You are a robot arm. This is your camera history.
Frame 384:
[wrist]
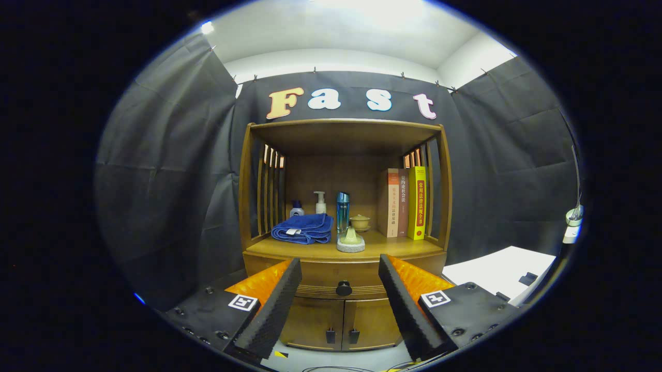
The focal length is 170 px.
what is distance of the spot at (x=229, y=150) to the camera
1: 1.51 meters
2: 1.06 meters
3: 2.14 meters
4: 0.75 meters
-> 2
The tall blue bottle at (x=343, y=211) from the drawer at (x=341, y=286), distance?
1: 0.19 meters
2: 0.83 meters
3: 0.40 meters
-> 3
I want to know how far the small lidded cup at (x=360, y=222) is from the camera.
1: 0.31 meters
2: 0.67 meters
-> 2
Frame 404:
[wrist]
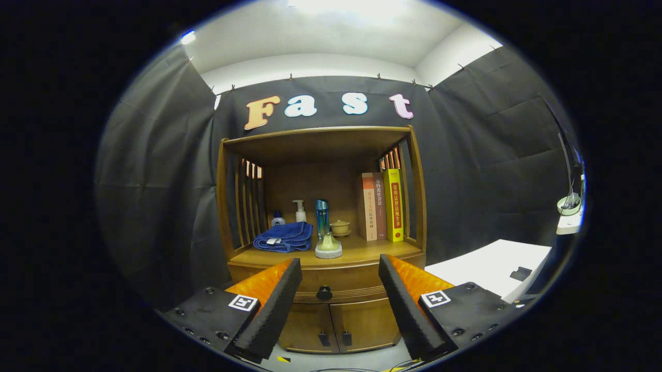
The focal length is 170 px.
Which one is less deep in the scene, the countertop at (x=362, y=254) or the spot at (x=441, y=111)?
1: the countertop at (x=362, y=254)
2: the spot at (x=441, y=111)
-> 1
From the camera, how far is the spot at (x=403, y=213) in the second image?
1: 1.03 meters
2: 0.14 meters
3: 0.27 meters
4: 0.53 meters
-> 4
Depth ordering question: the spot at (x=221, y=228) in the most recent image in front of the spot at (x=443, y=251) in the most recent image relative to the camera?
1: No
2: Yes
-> 2
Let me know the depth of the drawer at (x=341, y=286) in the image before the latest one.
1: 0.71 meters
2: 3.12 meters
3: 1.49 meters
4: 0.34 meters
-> 4
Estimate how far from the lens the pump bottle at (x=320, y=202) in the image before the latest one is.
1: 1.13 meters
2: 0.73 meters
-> 2
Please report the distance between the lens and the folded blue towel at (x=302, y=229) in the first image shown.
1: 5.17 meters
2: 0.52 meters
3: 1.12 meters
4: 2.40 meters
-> 2
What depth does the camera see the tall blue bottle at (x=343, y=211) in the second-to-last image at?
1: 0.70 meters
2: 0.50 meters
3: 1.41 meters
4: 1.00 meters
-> 1
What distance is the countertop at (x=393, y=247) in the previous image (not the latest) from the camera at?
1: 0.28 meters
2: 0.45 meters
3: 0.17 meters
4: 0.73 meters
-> 2
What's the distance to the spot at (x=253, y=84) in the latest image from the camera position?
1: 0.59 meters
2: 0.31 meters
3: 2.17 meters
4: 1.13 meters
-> 4
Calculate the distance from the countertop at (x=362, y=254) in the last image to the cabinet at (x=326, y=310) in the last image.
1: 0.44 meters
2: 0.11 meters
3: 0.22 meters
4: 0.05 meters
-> 3
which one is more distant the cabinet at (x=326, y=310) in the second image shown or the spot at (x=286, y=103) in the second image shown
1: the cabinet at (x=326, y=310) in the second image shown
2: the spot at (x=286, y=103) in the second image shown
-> 2
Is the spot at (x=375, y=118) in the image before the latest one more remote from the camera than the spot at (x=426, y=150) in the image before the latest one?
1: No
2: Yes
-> 2
